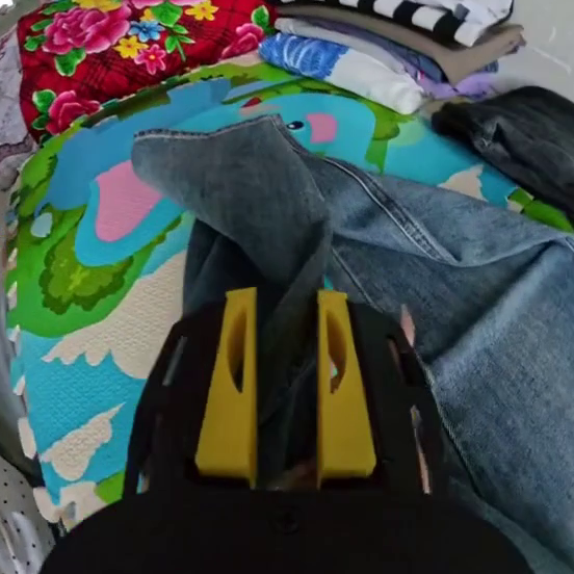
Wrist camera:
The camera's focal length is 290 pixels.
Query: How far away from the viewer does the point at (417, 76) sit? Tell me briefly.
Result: About 37.2 cm from the camera.
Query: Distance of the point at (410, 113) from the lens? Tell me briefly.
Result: 40.1 cm.
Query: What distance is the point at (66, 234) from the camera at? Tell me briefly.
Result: Roughly 31.0 cm from the viewpoint.
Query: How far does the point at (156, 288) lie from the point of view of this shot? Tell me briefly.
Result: 25.8 cm or so.
